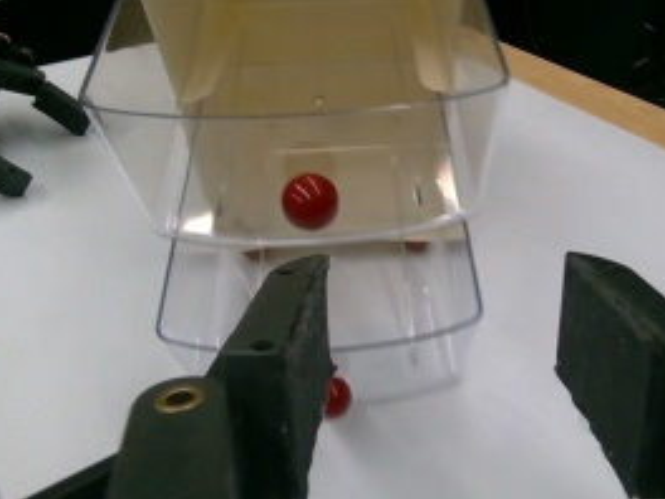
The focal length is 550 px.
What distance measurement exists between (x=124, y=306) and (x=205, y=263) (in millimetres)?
48

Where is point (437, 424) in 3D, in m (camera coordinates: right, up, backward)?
(0.046, -0.076, -0.234)

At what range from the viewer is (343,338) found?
27.5 cm

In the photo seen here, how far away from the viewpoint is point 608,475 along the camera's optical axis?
0.683 feet

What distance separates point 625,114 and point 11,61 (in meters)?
0.498

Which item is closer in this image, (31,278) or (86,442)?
(86,442)

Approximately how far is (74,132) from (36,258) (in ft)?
0.485

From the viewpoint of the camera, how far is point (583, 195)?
0.349 meters

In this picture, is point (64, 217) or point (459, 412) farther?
point (64, 217)

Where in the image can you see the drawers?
(369, 165)

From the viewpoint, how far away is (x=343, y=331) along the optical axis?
10.94 inches

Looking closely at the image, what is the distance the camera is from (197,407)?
6.7cm

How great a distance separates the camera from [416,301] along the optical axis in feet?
0.951

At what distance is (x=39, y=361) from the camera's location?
0.924 ft

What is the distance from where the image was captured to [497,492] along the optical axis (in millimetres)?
209

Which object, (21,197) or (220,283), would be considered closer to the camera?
(220,283)

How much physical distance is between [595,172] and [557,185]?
0.034 meters

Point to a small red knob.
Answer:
[336,396]

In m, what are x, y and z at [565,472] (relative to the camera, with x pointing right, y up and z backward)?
(0.094, -0.091, -0.211)
